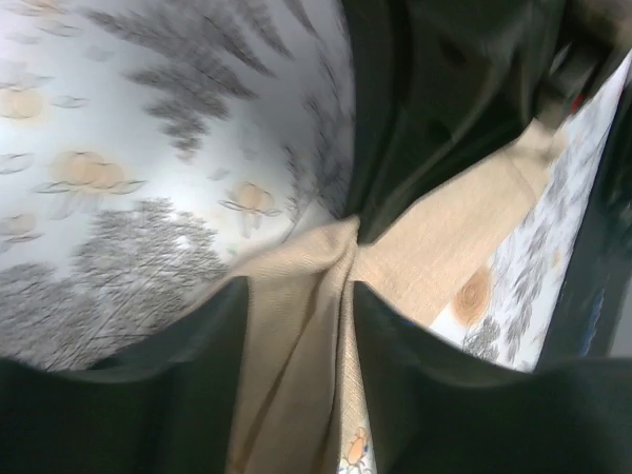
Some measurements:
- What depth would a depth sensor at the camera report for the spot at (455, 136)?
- 4.5 inches
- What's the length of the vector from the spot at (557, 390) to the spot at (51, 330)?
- 5.4 inches
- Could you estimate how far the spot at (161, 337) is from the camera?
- 3.5 inches
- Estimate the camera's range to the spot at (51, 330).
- 4.9 inches
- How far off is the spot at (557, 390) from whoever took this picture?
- 1.3 inches
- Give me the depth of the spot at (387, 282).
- 7.7 inches
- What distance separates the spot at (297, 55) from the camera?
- 6.8 inches
